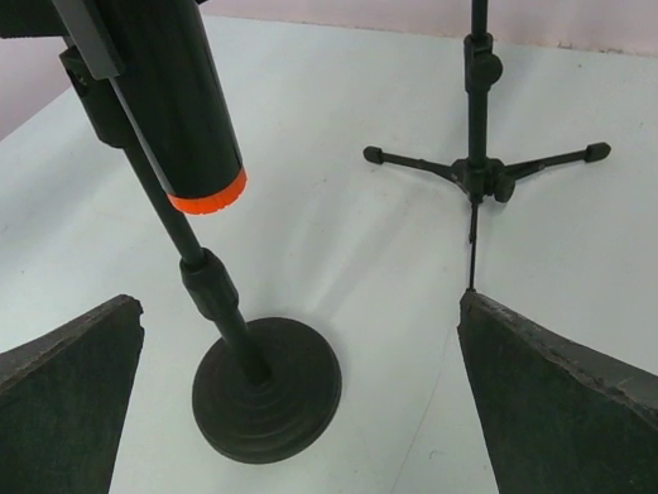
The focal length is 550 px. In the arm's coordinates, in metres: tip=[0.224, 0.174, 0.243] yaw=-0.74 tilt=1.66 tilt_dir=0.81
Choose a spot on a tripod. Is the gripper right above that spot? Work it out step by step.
Tripod: pixel (480, 174)
Where the gripper would land: below the picture
Gap right in the picture ~ 0.101 m
Gap up in the picture ~ 0.250 m
Picture right, in the arm's axes = (cos(yaw), sin(yaw)) = (cos(-0.74), sin(-0.74)) = (0.738, -0.674)
Picture up, in the arm's axes = (-sin(yaw), cos(yaw)) = (0.674, 0.738)
Move = gap right * picture right + gap up * picture up = 0.101 * (0.738, -0.674) + 0.250 * (0.674, 0.738) = (0.243, 0.116) m
New position = tip + move = (0.224, 0.174) + (0.243, 0.116) = (0.467, 0.290) m
Length of the move = sqrt(0.243**2 + 0.116**2) = 0.269 m
Lined up (within 0.02 m)? 0.269 >= 0.02, so no
